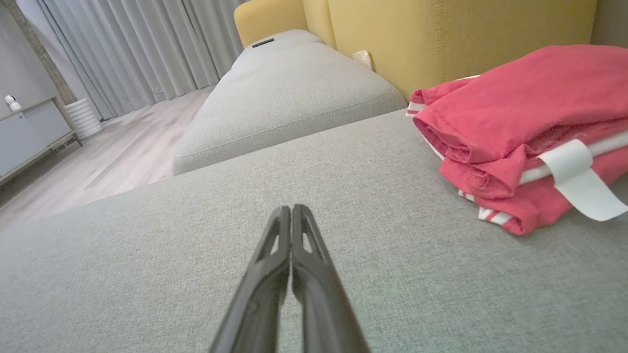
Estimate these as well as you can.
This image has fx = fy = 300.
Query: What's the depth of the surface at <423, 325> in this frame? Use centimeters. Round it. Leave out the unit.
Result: 17
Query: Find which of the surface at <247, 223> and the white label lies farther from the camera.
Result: surface at <247, 223>
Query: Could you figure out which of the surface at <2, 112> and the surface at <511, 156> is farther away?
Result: surface at <2, 112>
